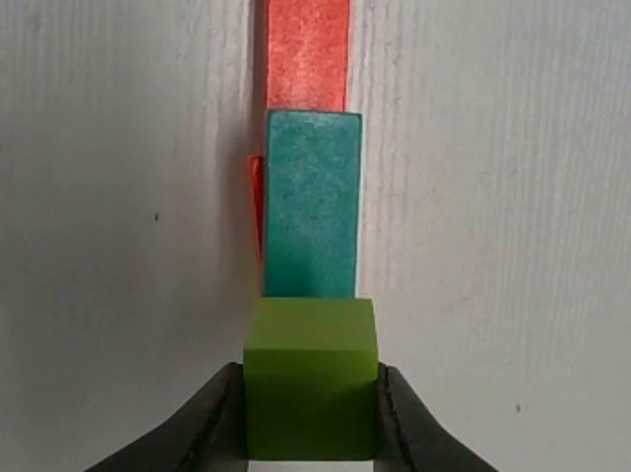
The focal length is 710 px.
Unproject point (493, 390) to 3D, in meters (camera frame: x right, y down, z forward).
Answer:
(0.071, 0.061, 0.273)

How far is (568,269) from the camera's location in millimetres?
271

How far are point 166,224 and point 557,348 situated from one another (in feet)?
0.519

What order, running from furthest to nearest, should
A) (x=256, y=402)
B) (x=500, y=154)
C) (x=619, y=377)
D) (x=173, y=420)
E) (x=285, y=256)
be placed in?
(x=619, y=377), (x=500, y=154), (x=285, y=256), (x=256, y=402), (x=173, y=420)

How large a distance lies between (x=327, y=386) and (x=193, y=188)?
5.05 inches

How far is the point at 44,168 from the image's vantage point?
0.777 ft

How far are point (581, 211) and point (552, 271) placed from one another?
0.025 m

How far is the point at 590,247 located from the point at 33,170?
0.667 ft

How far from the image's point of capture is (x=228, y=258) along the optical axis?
0.250 meters

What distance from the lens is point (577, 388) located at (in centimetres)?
27.9

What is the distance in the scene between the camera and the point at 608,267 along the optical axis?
10.75 inches

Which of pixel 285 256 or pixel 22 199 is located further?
pixel 22 199

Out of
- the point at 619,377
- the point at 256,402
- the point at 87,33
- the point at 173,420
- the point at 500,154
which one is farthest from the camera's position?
the point at 619,377

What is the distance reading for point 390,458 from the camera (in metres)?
0.100

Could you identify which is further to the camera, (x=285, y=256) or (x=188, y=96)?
(x=188, y=96)

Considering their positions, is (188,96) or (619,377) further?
(619,377)

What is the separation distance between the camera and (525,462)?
0.920 feet

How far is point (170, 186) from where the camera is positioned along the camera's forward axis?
0.800 ft

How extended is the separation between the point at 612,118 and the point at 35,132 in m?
0.204

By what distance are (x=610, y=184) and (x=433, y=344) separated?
0.091 meters

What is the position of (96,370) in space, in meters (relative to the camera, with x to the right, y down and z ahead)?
(-0.077, 0.048, 0.249)

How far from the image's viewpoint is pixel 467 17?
25.1cm

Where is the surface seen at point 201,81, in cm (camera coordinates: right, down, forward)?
(-3.8, -5.0, 24.1)
